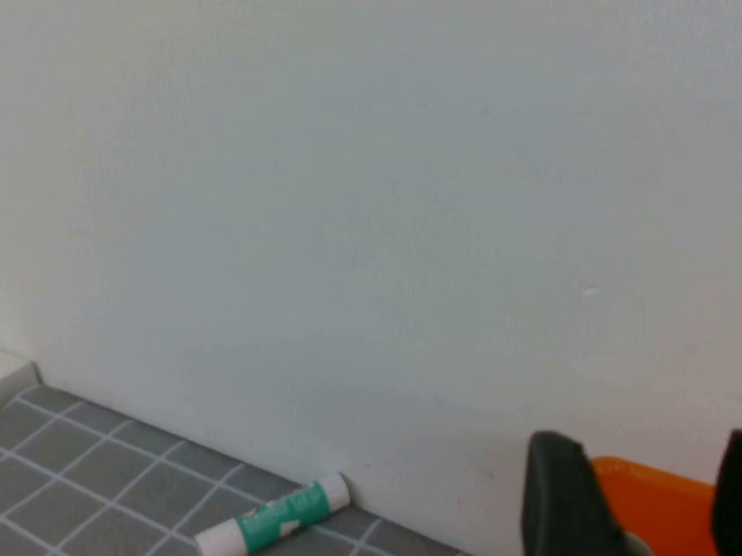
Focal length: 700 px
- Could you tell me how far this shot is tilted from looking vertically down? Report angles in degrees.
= 62
